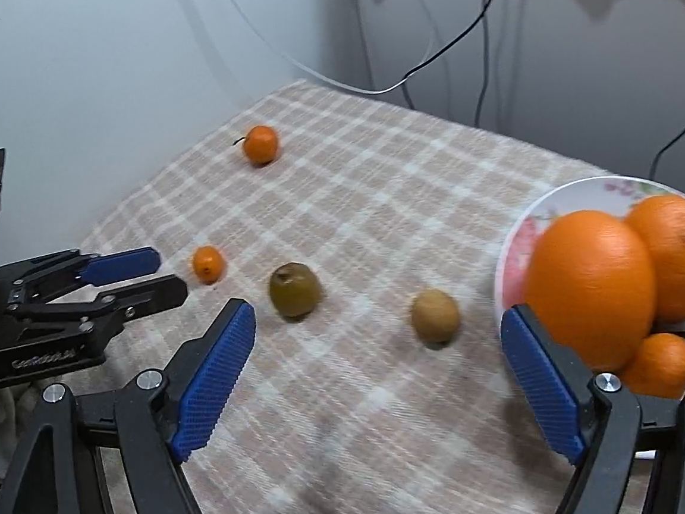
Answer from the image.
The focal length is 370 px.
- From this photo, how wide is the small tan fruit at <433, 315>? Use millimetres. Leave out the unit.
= 25
